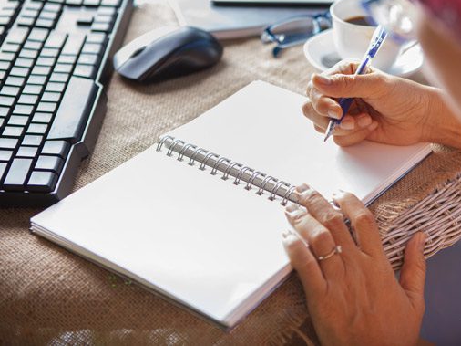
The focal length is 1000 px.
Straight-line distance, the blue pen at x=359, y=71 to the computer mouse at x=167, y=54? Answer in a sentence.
The distance is about 0.221 metres.

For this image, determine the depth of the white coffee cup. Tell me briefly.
Looks like 1.047 metres.

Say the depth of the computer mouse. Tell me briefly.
Looks like 1.069 metres.

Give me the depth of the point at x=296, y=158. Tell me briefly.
About 0.950 metres.

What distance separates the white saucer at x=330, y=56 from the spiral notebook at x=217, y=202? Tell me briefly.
Roughly 0.280 metres.

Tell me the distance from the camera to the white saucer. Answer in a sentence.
That's 1.108 metres.

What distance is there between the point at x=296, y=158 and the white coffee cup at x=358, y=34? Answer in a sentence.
I get 0.172 metres.

